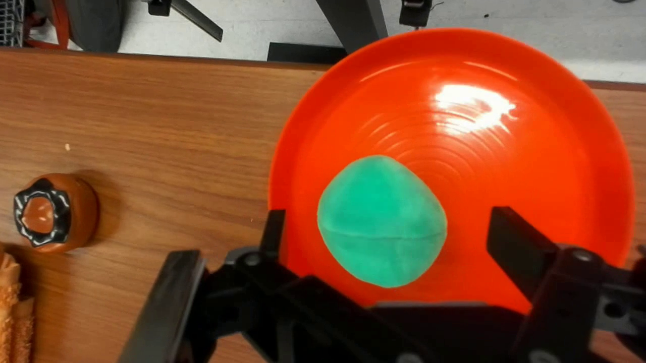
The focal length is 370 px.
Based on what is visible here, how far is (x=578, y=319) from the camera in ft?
0.27

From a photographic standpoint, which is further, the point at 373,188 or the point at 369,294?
the point at 369,294

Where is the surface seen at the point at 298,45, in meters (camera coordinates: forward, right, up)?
(1.047, -0.070, 0.388)

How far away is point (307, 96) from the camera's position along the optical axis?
0.22 meters

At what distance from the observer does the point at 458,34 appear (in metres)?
0.20

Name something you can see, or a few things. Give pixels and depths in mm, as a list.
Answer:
- green plushy (382, 222): 174 mm

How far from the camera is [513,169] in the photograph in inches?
8.31

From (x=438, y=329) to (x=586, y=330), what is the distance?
3.0 cm

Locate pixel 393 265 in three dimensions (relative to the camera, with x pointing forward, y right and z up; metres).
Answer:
(0.175, 0.033, -0.039)

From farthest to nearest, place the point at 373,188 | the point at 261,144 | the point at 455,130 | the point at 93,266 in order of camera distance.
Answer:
1. the point at 93,266
2. the point at 261,144
3. the point at 455,130
4. the point at 373,188

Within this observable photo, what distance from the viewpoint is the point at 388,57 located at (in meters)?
0.22

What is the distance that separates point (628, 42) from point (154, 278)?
3.525 feet

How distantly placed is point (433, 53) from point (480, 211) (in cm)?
9.6

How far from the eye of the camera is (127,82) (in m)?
0.29

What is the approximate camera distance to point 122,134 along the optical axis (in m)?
0.29

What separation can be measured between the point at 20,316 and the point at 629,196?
414 millimetres

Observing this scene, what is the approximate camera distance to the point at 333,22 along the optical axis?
627 mm

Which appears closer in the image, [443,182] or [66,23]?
[443,182]
